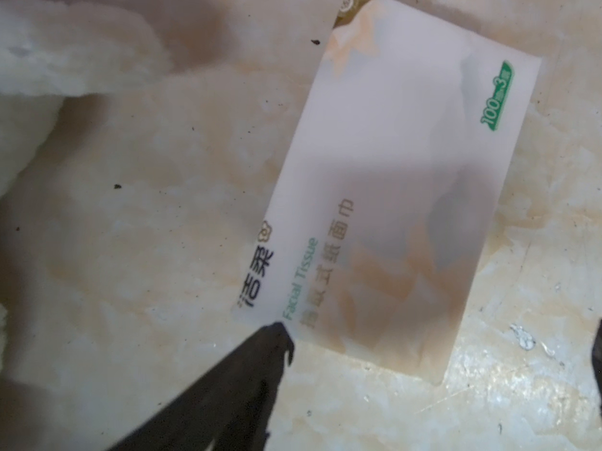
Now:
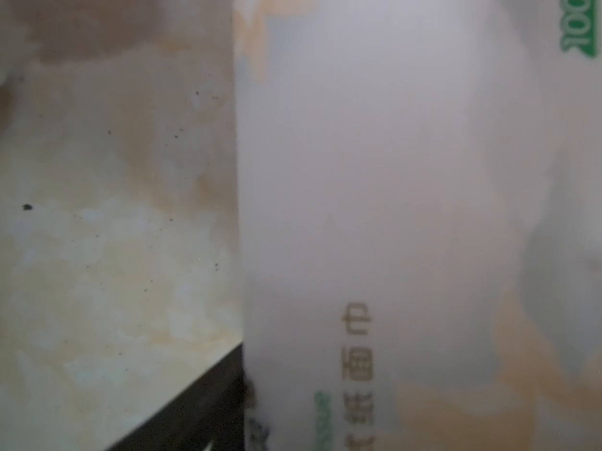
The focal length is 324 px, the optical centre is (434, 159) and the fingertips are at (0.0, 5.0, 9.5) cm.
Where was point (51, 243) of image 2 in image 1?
[138, 214]
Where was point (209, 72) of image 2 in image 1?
[276, 87]
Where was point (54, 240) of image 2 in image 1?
[142, 211]
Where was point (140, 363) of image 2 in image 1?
[213, 303]
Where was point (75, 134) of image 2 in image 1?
[162, 129]
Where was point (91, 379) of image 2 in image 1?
[170, 318]
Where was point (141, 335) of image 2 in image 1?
[215, 280]
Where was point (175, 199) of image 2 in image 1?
[247, 177]
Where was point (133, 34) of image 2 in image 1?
[213, 56]
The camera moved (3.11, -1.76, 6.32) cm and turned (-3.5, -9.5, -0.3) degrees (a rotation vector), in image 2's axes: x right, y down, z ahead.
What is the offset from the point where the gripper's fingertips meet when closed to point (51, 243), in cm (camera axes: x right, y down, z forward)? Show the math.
Match in image 1: (138, 214)
Lens distortion: small
Corrected for the turn = (138, 214) rotated by (3.5, 9.5, 0.3) degrees = (226, 187)
Shift in x = 226 − 51 = 175 px
Pixels from centre = 226 − 434 = -208 px
Depth = (focal length × move right − pixels from centre × move ahead) ÷ shift = (324 × 3.11 − (-208) × 6.32) ÷ 175 = (1007.64 − (-1314.56)) ÷ 175 = 2322.2 ÷ 175 = 13.3 cm
Right of the camera ≈ -15.8 cm
Down from the camera ≈ 3.2 cm
From the fingertips = (right, down, depth) − fingertips = (-15.8, 3.2, 13.3) − (0.0, 5.0, 9.5) = (-15.8, -1.8, 3.8) cm
Between the fingers? no
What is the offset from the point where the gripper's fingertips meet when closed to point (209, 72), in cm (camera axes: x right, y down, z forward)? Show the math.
Match in image 1: (276, 87)
Lens distortion: small
Corrected for the turn = (276, 87) rotated by (3.5, 9.5, 0.3) degrees = (337, 70)
Shift in x = 337 − 209 = 128 px
Pixels from centre = 337 − 434 = -97 px
Depth = (focal length × move right − pixels from centre × move ahead) ÷ shift = (324 × 3.11 − (-97) × 6.32) ÷ 128 = (1007.64 − (-613.04)) ÷ 128 = 1620.68 ÷ 128 = 12.7 cm
Right of the camera ≈ -8.9 cm
Down from the camera ≈ -3.2 cm
From the fingertips = (right, down, depth) − fingertips = (-8.9, -3.2, 12.7) − (0.0, 5.0, 9.5) = (-8.9, -8.2, 3.2) cm
Between the fingers? no
